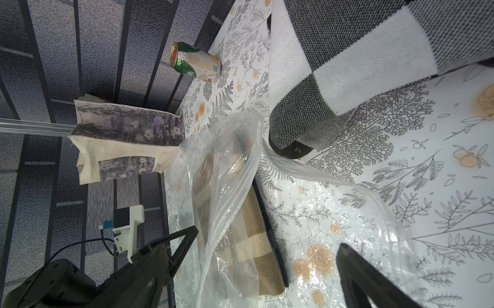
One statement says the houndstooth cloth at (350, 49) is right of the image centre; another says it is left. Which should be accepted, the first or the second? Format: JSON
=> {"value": "the first"}
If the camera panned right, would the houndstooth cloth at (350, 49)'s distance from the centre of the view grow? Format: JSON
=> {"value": "no"}
